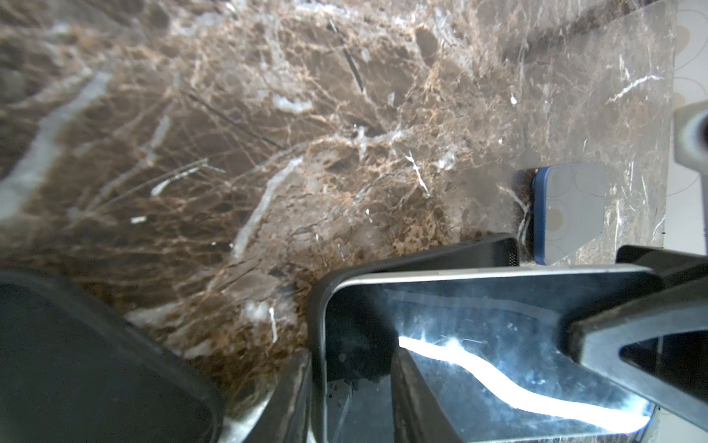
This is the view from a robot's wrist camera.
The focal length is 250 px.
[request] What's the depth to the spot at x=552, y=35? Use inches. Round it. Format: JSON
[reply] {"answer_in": 8}
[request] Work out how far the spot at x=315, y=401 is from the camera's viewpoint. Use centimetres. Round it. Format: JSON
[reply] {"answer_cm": 9}
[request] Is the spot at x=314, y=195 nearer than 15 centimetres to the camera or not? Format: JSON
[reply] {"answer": true}
